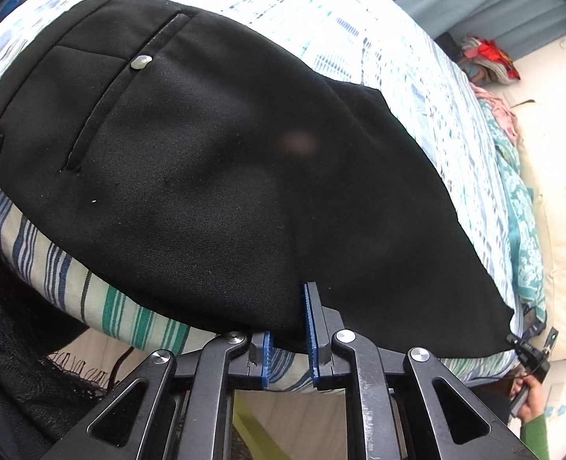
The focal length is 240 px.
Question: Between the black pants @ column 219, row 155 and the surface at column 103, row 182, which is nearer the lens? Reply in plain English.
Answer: Comparing the surface at column 103, row 182 and the black pants @ column 219, row 155, the smaller distance from the camera belongs to the surface at column 103, row 182.

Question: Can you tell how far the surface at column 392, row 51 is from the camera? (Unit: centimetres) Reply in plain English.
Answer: In this image, the depth of the surface at column 392, row 51 is roughly 42.1 centimetres.

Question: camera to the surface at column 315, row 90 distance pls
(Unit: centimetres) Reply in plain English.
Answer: From the lens, the surface at column 315, row 90 is about 15.0 centimetres away.

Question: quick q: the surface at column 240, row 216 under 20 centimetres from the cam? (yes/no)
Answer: yes

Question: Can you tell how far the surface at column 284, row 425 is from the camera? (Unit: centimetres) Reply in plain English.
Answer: The camera sees the surface at column 284, row 425 at a depth of 54.3 centimetres.

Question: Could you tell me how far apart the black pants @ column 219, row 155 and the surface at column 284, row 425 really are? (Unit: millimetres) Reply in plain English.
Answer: A straight line from the black pants @ column 219, row 155 to the surface at column 284, row 425 would be 747 millimetres long.

